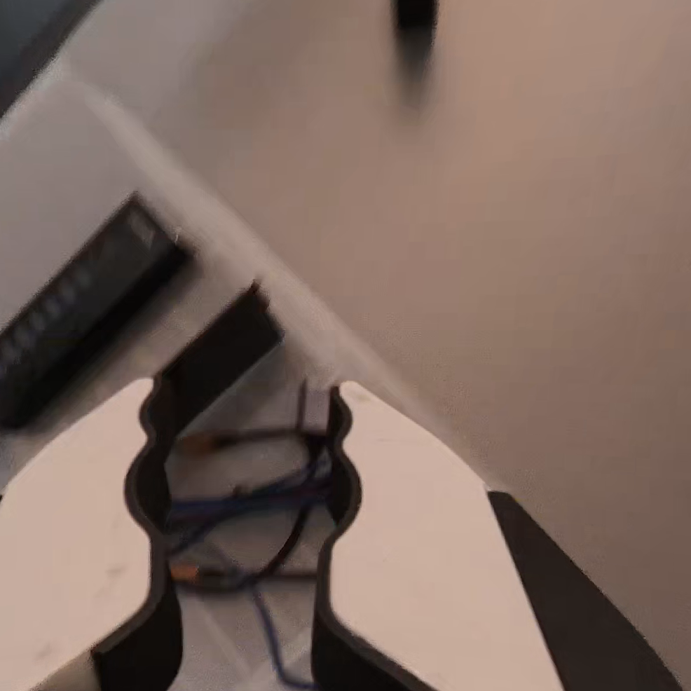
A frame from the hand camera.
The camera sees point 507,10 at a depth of 36.4 cm.
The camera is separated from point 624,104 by 33.9 cm.
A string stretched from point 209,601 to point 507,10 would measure 36.9 cm.
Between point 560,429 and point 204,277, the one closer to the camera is point 560,429.
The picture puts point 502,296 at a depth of 32.0 cm.
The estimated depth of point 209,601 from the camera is 29.3 cm.
